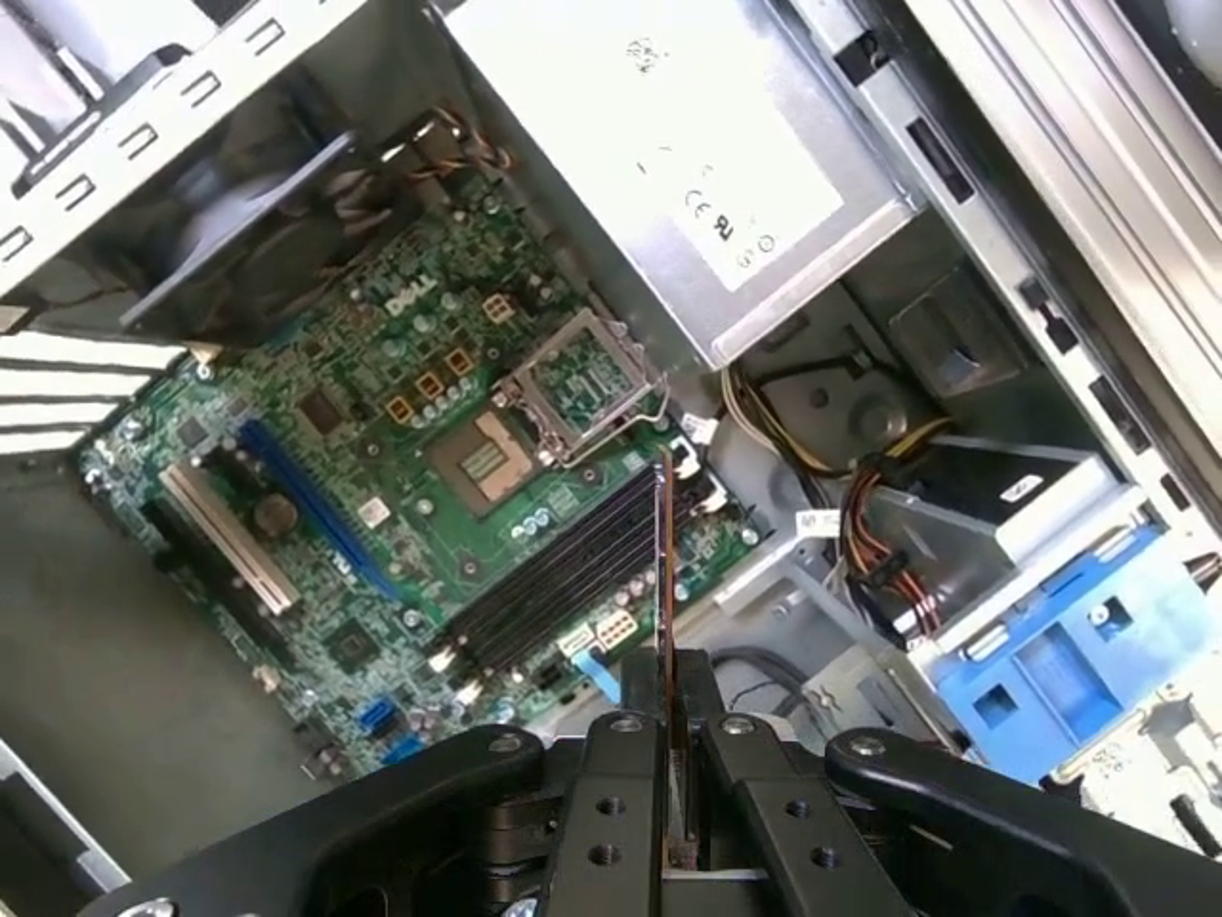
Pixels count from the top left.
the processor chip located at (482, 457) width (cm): 4.2
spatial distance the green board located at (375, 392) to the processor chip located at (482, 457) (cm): 6.0
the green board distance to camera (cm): 36.5
